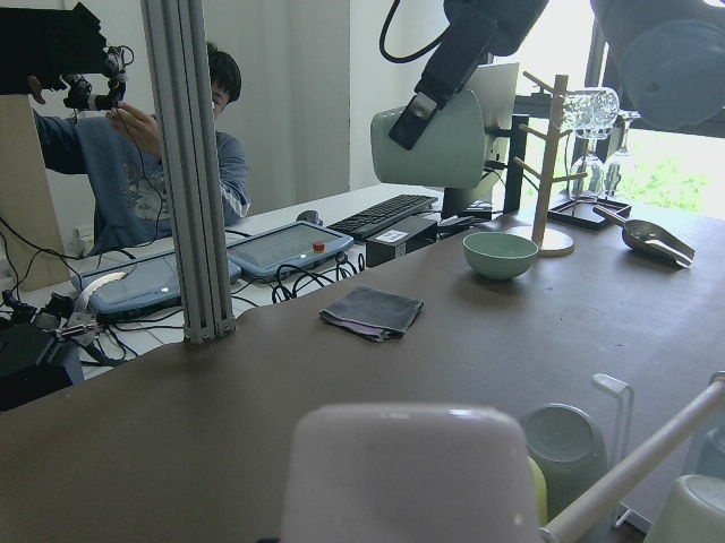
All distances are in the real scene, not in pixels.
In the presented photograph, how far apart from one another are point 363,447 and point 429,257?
979 mm

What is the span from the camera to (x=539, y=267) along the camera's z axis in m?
1.01

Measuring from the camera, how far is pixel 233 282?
1.15m

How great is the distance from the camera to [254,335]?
0.76m

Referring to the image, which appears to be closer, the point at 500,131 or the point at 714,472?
the point at 714,472

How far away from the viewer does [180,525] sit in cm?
46.2

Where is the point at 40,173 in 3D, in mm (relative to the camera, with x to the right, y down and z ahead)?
(-655, -205, 1066)

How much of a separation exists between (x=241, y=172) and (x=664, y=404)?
1.33 meters

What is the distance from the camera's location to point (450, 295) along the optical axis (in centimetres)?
89.0

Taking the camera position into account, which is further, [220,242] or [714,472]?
[220,242]

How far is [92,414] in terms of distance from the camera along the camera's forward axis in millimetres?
594

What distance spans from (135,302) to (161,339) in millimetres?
118

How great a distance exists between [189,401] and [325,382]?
0.532ft

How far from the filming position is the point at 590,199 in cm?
139.8

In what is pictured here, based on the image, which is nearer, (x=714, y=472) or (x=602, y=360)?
(x=714, y=472)

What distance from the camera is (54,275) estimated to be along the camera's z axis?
1.14 metres

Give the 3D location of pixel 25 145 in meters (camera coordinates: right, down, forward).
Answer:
(-0.665, -0.255, 1.034)

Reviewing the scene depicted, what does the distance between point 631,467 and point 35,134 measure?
116.1 cm

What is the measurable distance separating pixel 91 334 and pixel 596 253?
3.077 feet

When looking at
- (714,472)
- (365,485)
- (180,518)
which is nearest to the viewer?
(365,485)

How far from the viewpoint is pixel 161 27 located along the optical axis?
0.57 metres

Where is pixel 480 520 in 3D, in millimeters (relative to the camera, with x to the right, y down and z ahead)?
(17, 36, 77)

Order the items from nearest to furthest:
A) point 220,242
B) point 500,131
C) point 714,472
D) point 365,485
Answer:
point 365,485 < point 714,472 < point 220,242 < point 500,131
